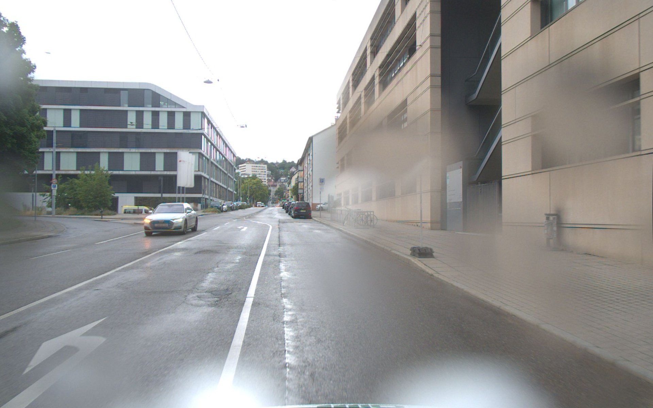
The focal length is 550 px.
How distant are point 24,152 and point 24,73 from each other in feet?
13.9

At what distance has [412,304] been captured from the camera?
27.6 feet

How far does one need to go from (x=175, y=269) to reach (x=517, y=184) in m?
12.1

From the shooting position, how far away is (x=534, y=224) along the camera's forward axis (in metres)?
17.7

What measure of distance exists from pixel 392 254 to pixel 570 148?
6265 millimetres

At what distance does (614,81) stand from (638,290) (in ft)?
20.9

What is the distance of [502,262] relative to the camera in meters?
12.9

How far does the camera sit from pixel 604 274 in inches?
432

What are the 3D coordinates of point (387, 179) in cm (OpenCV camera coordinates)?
(471, -170, 4670)

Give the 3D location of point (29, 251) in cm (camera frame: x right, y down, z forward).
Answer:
(-1012, 162, 1836)

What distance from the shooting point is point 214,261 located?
14100 millimetres

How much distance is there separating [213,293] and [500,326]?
15.7ft

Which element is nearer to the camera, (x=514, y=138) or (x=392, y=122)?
(x=514, y=138)

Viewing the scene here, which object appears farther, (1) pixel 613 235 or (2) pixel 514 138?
(2) pixel 514 138

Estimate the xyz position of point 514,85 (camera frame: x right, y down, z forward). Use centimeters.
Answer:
(638, -383, 1918)

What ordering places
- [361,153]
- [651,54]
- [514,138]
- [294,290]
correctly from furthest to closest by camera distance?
[361,153] > [514,138] > [651,54] > [294,290]

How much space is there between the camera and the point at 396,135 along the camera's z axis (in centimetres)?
3857

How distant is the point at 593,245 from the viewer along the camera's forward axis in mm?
14440

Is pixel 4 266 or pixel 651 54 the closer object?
pixel 651 54

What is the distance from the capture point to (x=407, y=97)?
35.4 m

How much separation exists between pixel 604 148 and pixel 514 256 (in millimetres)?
4018

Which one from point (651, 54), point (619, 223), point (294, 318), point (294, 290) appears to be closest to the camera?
point (294, 318)

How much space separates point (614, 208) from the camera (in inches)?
533
